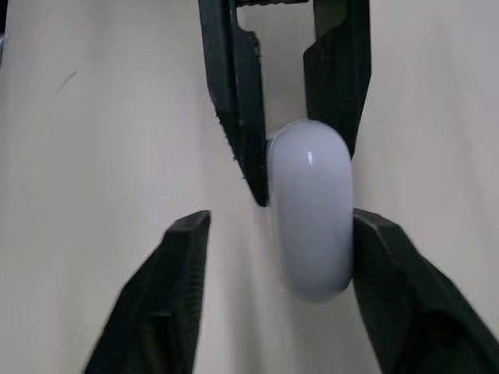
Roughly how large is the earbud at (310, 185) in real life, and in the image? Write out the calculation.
Physical size ≈ 5.0 cm
Edge pixels: (306, 120), (317, 300)
Size in the image = sqrt((317 - 306)^2 + (300 - 120)^2) = 180 px
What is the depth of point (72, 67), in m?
0.188
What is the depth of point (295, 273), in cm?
8.1
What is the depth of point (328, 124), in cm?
9.4
